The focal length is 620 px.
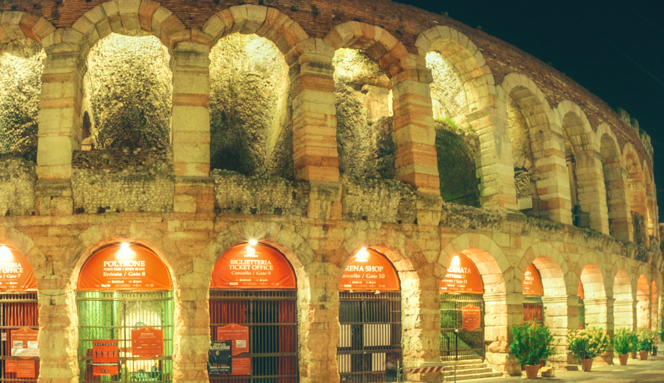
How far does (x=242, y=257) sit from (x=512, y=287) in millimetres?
9195

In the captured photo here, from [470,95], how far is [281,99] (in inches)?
268

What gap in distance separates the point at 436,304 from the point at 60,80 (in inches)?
471

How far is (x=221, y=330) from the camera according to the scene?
15392 mm

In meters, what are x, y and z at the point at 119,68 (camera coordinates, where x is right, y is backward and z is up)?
(-6.20, -17.76, 3.61)

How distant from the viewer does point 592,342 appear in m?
22.0

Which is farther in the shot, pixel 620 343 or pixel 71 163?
pixel 620 343

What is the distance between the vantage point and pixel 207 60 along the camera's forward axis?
53.3 ft

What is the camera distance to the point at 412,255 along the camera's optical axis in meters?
18.1

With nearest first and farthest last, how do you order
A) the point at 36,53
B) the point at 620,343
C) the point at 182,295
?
the point at 182,295
the point at 36,53
the point at 620,343

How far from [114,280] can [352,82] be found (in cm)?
1056

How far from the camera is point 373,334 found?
58.5 ft

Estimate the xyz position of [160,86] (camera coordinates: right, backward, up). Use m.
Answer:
(-5.06, -18.07, 3.12)

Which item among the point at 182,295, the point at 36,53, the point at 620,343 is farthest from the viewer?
the point at 620,343

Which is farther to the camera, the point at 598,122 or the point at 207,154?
the point at 598,122

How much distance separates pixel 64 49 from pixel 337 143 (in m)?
8.19

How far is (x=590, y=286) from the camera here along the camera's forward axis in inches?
1020

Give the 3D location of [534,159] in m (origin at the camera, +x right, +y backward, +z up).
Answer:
(7.18, -24.56, 1.10)

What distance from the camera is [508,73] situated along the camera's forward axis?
75.1ft

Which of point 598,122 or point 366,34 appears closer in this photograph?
point 366,34

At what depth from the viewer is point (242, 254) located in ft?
52.4

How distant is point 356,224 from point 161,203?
525cm

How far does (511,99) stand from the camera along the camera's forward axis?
80.9 ft
